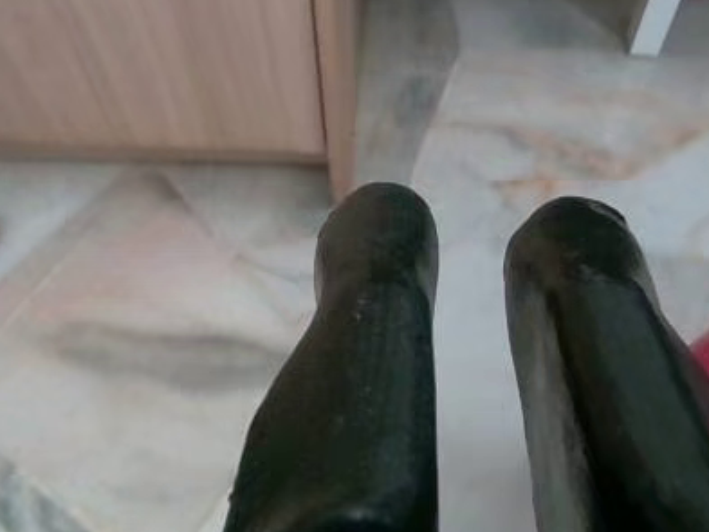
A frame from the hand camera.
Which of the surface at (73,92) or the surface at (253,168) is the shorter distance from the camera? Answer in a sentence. Between the surface at (253,168) and the surface at (73,92), the nearer to the camera turns out to be the surface at (73,92).
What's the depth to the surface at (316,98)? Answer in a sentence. The distance between the lens and the surface at (316,98) is 0.659 m.
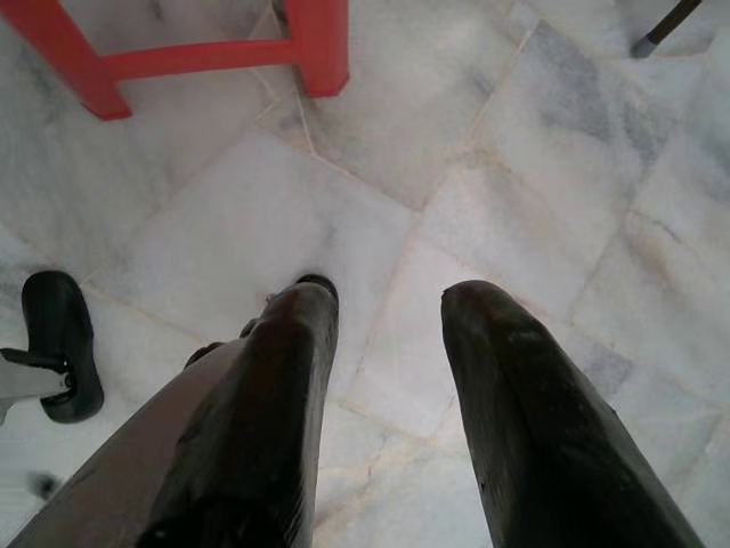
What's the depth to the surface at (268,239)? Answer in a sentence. The distance between the lens and the surface at (268,239) is 0.635 m.
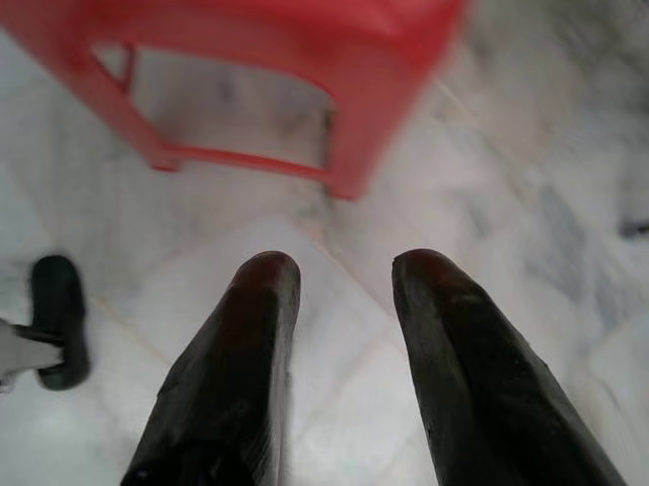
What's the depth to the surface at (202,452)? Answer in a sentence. The distance between the lens and the surface at (202,452) is 0.079 m.
